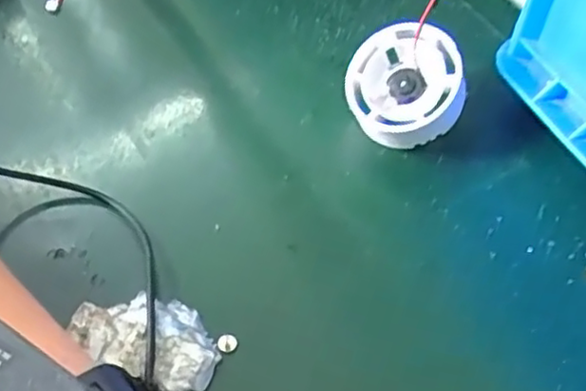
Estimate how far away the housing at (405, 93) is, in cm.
33.4
